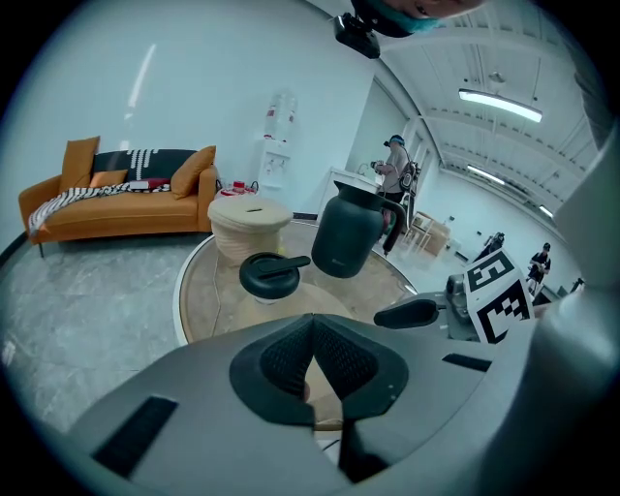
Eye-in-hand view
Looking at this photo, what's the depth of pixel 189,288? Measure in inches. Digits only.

8.1

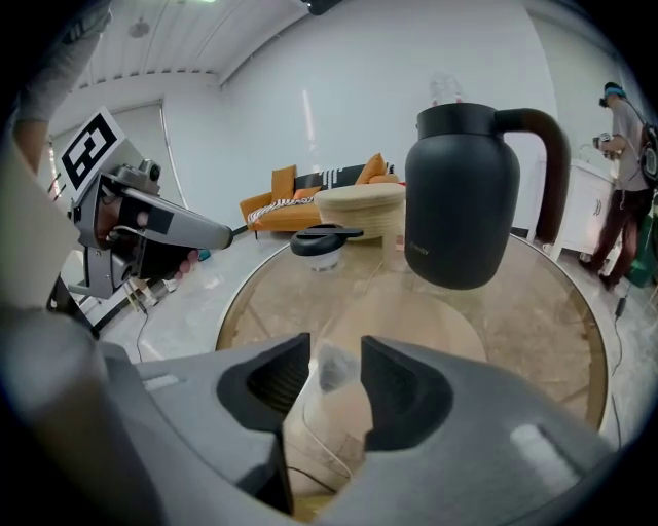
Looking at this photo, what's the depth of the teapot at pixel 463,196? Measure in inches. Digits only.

4.3

